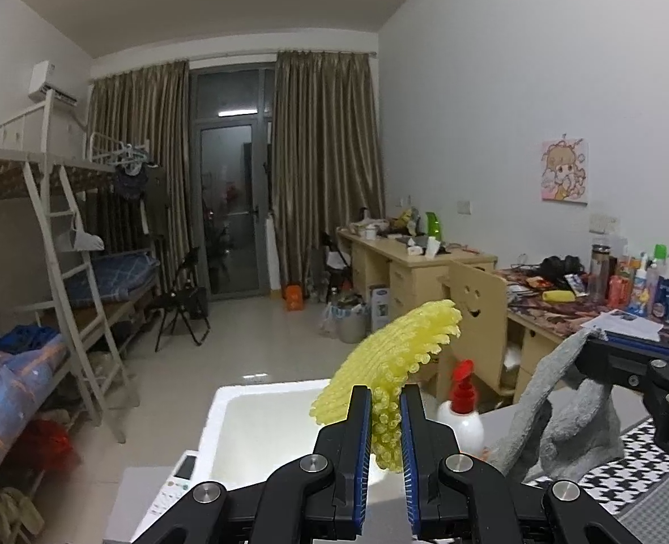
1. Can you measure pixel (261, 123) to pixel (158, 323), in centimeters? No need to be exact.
Close to 236 centimeters.
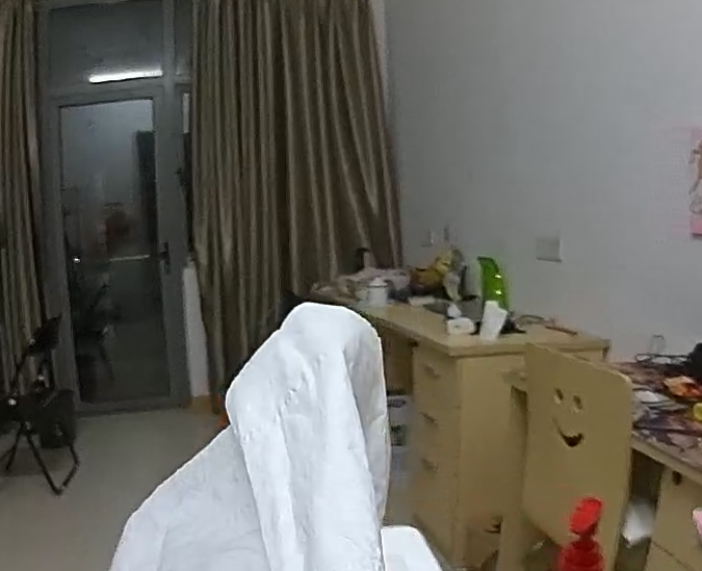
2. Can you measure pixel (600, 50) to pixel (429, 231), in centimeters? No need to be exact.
Close to 169 centimeters.
